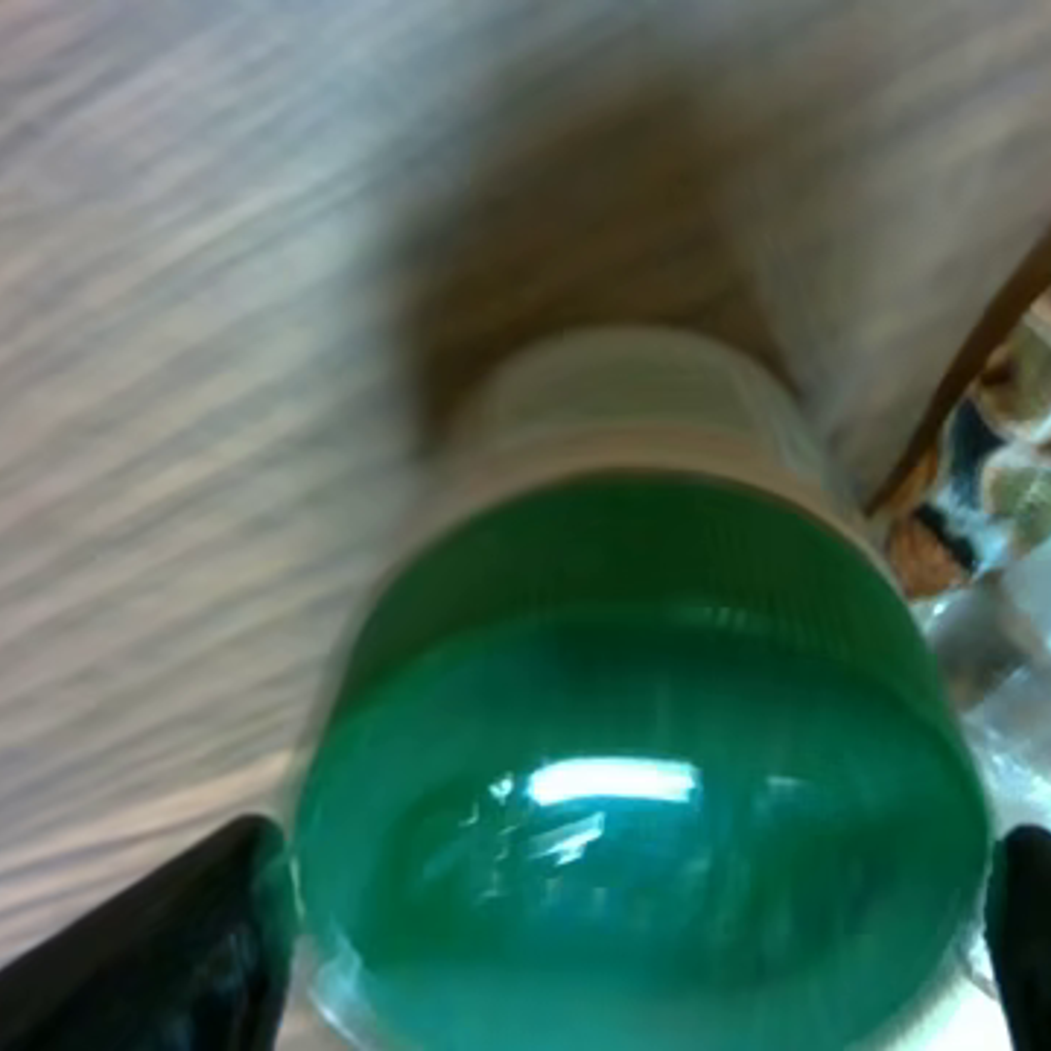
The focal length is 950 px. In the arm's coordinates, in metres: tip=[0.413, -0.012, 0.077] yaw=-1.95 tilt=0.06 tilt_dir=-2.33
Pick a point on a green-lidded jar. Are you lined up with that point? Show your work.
Green-lidded jar: at (640, 821)
Going straight down, the gripper lands at: (646, 869)
Offset right in the image ≈ -0.001 m
Offset up in the image ≈ 0.020 m
Image right, in the arm's axes = (cos(yaw), sin(yaw)) = (cos(-1.95), sin(-1.95)) = (-0.370, -0.929)
Image up, in the arm's axes = (-sin(yaw), cos(yaw)) = (0.929, -0.370)
Move = offset right · image right + offset up · image up = -0.001 · (-0.370, -0.929) + 0.020 · (0.929, -0.370) = (0.019, -0.006) m
Target = tip + move = (0.413, -0.012) + (0.019, -0.006) = (0.432, -0.018) m
Distance to move = √(0.019² + (-0.006)²) = 0.01992 m
Lined up (within 0.02 m)? 0.01992 < 0.02, so yes
